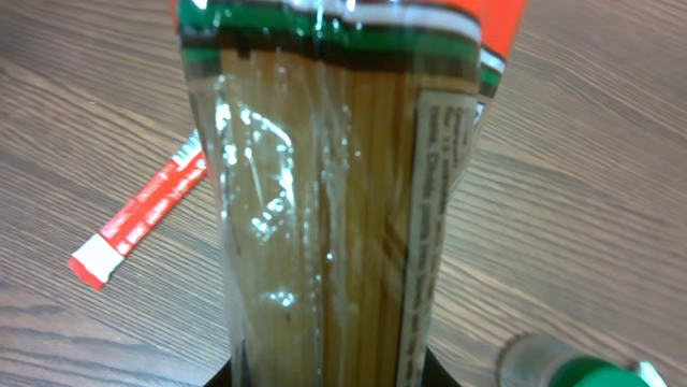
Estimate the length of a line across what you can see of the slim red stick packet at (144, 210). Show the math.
True span ≈ 2.8 cm
Edge pixels: (132, 198), (156, 222)
Apparent span = √((156 − 132)² + (222 − 198)²) = 34 px
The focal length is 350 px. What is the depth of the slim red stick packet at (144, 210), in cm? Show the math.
Depth = focal length × true span / apparent span = 350 × 2.8 / 34 = 28.8 cm
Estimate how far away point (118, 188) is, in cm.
28.8
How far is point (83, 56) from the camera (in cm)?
30.1
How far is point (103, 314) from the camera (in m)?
0.274
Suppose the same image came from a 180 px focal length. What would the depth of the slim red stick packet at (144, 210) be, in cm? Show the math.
Depth = focal length × true span / apparent span = 180 × 2.8 / 34 = 14.8 cm
